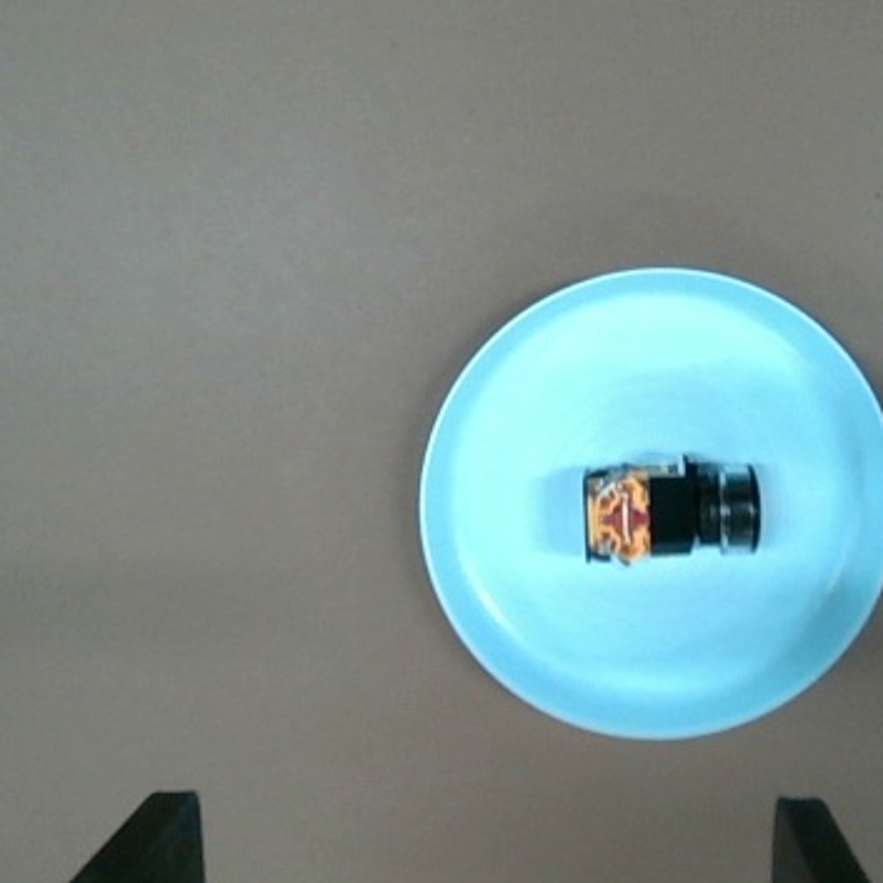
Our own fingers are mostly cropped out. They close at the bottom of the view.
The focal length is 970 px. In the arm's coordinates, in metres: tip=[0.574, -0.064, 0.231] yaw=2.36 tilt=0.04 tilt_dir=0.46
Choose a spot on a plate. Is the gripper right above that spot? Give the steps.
Plate: at (554, 624)
Spot straight below the gripper: (531, 564)
Gap right in the picture ≈ 0.009 m
Gap up in the picture ≈ -0.026 m
Picture right, in the arm's axes = (cos(yaw), sin(yaw)) = (cos(2.36), sin(2.36)) = (-0.710, 0.704)
Picture up, in the arm's axes = (-sin(yaw), cos(yaw)) = (-0.704, -0.710)
Move = gap right × picture right + gap up × picture up = 0.009 × (-0.710, 0.704) + (-0.026) × (-0.704, -0.710) = (0.012, 0.025) m
Target = tip + move = (0.574, -0.064) + (0.012, 0.025) = (0.586, -0.039) m
Length of the move = √(0.012² + 0.025²) = 0.028 m
Lined up (within 0.02 m)? 0.028 ≥ 0.02, so no
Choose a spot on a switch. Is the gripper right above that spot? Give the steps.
Switch: at (674, 514)
Spot straight below the gripper: (531, 564)
Gap right in the picture ≈ 0.055 m
Gap up in the picture ≈ 0.024 m
Picture right, in the arm's axes = (cos(yaw), sin(yaw)) = (cos(2.36), sin(2.36)) = (-0.710, 0.704)
Picture up, in the arm's axes = (-sin(yaw), cos(yaw)) = (-0.704, -0.710)
Move = gap right × picture right + gap up × picture up = 0.055 × (-0.710, 0.704) + 0.024 × (-0.704, -0.710) = (-0.056, 0.022) m
Target = tip + move = (0.574, -0.064) + (-0.056, 0.022) = (0.518, -0.042) m
Length of the move = √((-0.056)² + 0.022²) = 0.060 m
Lined up (within 0.02 m)? 0.060 ≥ 0.02, so no
